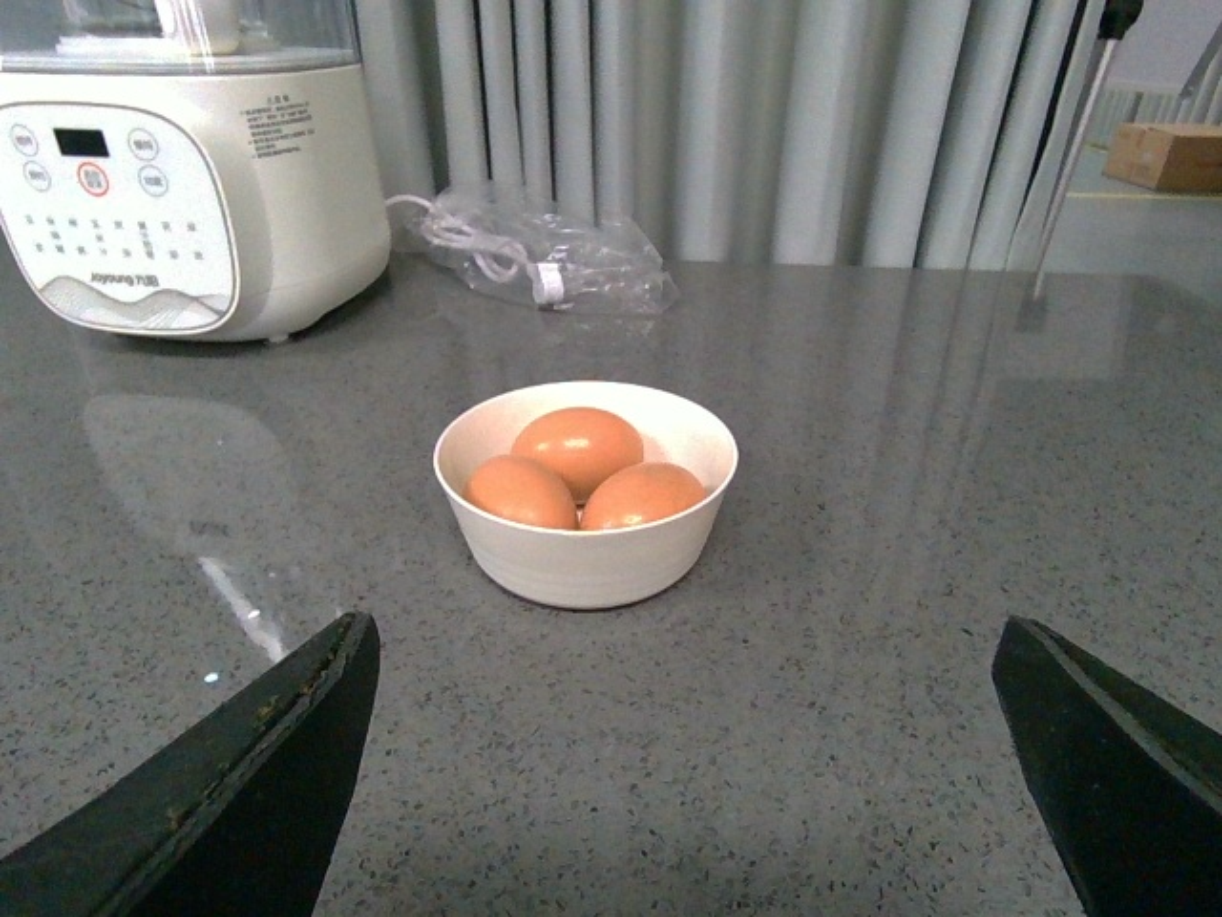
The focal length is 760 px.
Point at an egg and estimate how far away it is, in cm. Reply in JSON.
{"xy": [646, 491], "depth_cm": 27.9}
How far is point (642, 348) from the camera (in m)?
0.52
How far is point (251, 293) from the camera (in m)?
0.46
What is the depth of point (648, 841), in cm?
20.6
